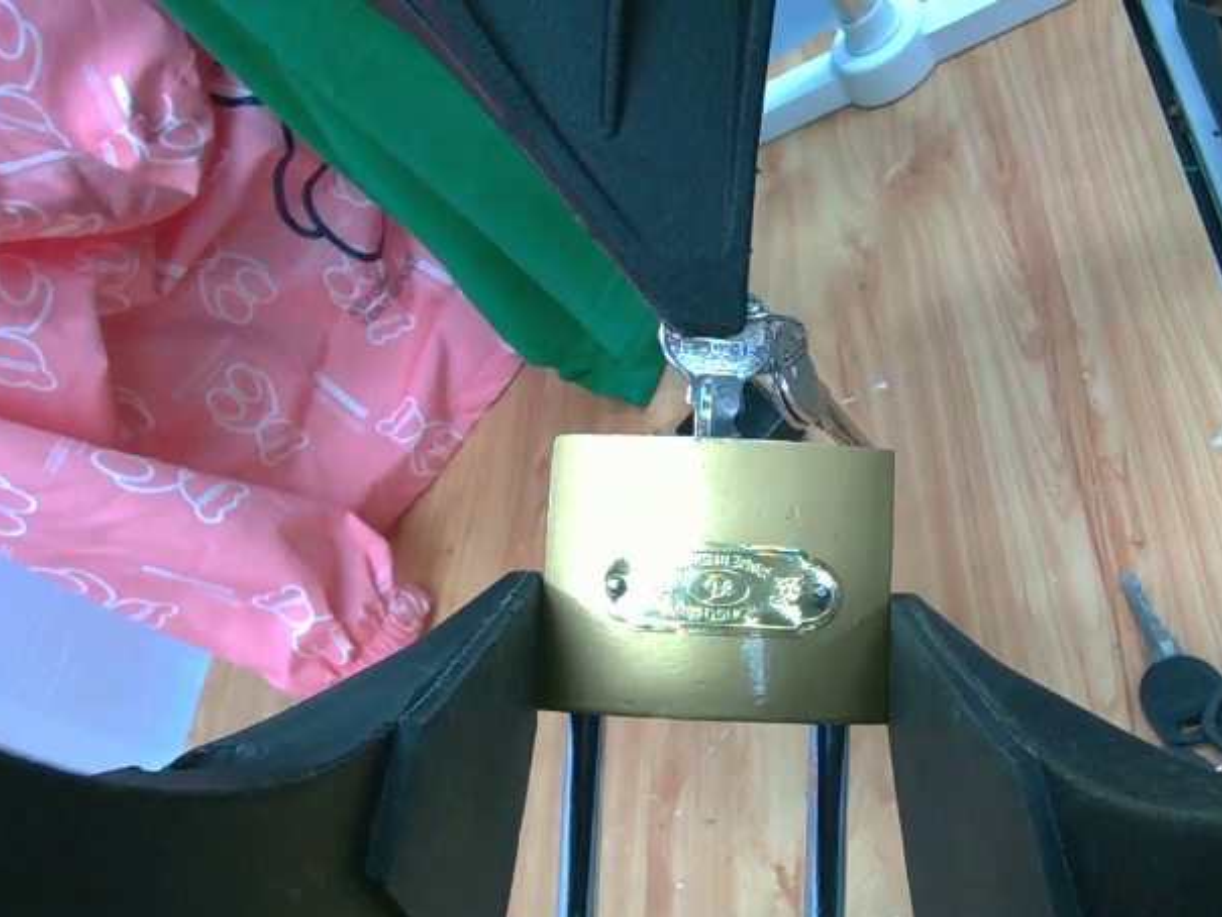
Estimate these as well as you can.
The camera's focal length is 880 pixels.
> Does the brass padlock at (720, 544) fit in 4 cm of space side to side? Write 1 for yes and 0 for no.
0
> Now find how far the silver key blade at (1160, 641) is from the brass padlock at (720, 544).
22.4 cm
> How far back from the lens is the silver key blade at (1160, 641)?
29.7 cm
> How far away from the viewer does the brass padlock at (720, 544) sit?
13.7 cm
